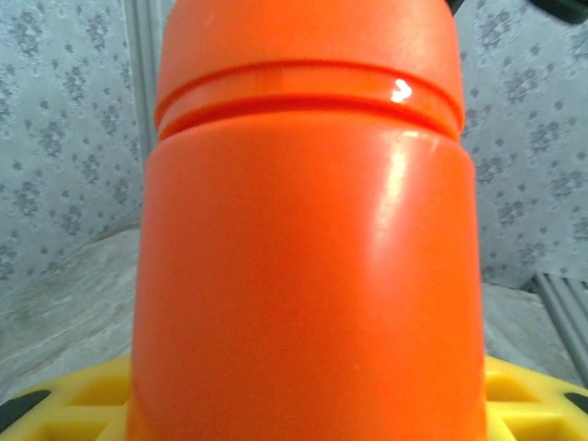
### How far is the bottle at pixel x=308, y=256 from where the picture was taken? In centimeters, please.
5 centimeters

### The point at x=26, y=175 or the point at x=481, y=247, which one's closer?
the point at x=26, y=175

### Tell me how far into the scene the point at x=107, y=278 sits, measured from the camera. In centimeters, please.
50 centimeters

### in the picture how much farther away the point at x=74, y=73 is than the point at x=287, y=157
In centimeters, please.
46 centimeters

